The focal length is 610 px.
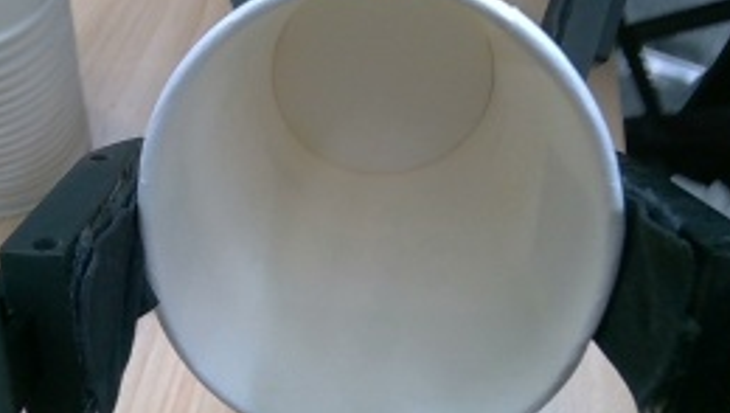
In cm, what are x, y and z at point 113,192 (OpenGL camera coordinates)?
(-3.3, 0.2, -7.6)

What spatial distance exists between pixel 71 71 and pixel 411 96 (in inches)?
5.70

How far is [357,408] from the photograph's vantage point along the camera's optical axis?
0.093 meters

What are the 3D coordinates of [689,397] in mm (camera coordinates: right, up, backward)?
(37, -22, -77)

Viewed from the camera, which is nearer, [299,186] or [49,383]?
[49,383]

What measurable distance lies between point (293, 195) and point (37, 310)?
6.0 cm

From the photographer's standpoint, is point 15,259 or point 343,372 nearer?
point 15,259

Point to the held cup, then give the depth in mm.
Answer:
(383, 262), 112 mm

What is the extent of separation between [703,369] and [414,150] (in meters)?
0.066

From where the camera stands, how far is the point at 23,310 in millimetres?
66

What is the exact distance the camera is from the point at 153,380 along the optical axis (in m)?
0.219

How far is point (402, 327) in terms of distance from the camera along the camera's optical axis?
0.335 feet

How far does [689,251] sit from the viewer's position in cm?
7.2

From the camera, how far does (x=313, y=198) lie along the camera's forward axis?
12.1 centimetres

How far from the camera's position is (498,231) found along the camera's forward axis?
0.339 ft

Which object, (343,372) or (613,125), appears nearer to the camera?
(343,372)

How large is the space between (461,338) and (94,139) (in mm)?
219

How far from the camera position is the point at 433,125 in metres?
0.123
